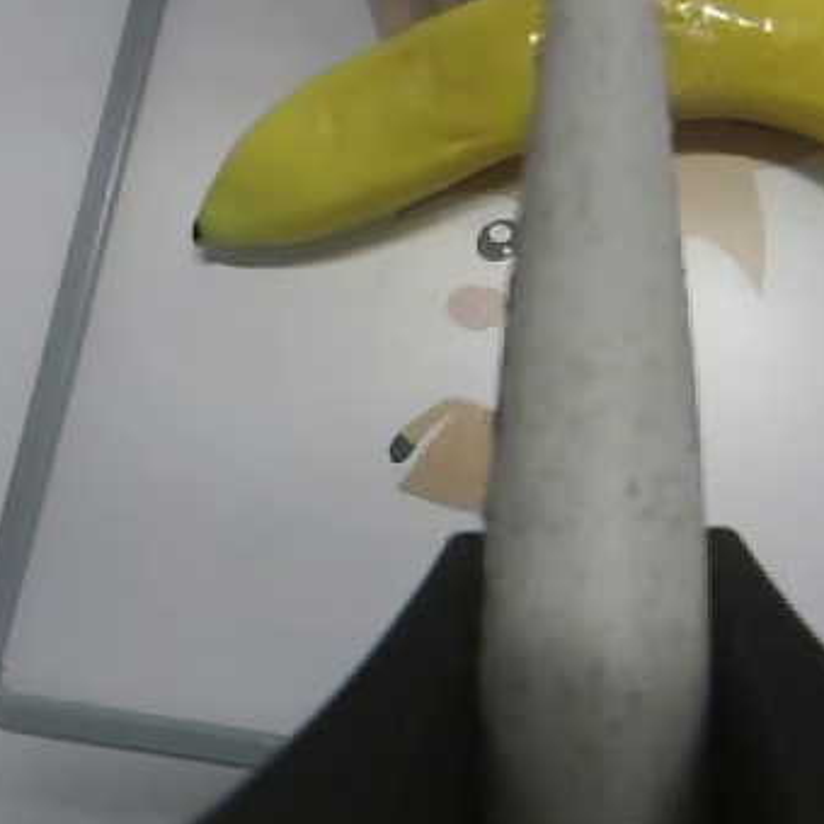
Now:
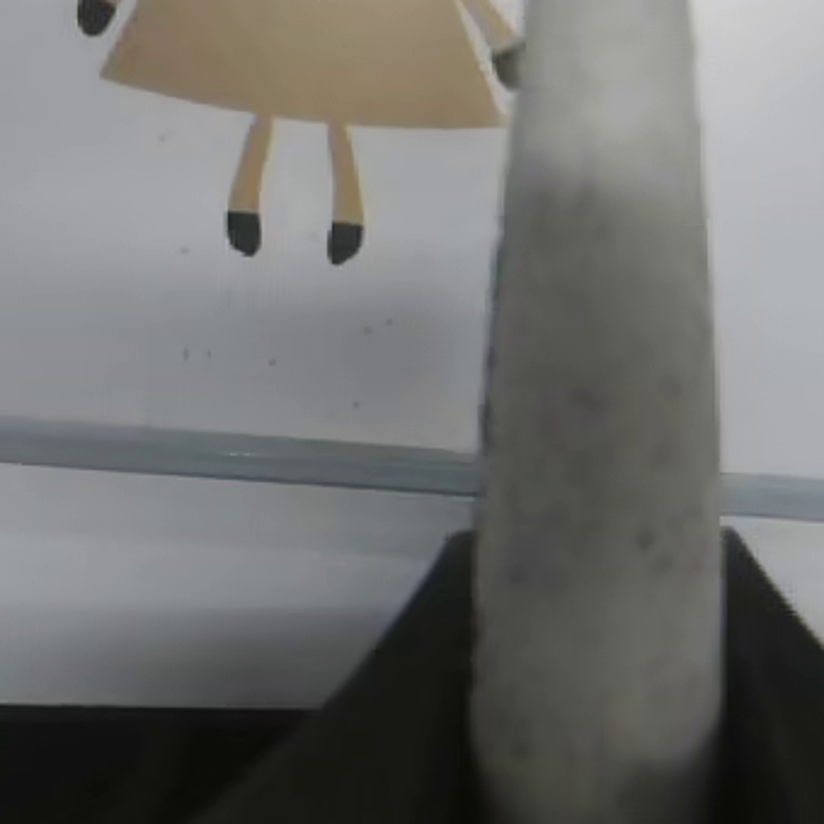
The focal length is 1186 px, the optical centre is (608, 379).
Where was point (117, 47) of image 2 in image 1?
[413, 470]
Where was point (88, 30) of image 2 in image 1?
[395, 459]
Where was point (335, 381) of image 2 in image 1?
hidden
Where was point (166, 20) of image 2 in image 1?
[448, 455]
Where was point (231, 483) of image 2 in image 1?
hidden
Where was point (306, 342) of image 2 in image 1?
hidden
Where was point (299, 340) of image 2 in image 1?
hidden
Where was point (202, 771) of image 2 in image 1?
out of view
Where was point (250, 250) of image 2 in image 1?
hidden
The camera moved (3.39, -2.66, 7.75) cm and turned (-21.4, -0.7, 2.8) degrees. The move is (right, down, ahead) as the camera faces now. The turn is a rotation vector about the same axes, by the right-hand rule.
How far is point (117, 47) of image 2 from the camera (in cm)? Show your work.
Match in image 1: (413, 470)
Lens distortion: small
Corrected for the turn = (413, 470) rotated by (21.4, 0.7, -2.8) degrees = (414, 26)
Parallax in x = 414 - 117 = 297 px
Pixels from centre = 414 - 608 = -194 px
Depth = (focal length * move right - pixels from centre * move ahead) / parallax = (1186 * 3.39 - (-194) * 7.75) / 297 = (4020.54 - (-1503.5)) / 297 = 5524.04 / 297 = 18.6 cm
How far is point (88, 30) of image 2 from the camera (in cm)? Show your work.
Match in image 1: (395, 459)
Lens distortion: small
Corrected for the turn = (395, 459) rotated by (21.4, 0.7, -2.8) degrees = (394, 15)
Parallax in x = 394 - 88 = 306 px
Pixels from centre = 394 - 608 = -214 px
Depth = (focal length * move right - pixels from centre * move ahead) / parallax = (1186 * 3.39 - (-214) * 7.75) / 306 = (4020.54 - (-1658.5)) / 306 = 5679.04 / 306 = 18.6 cm
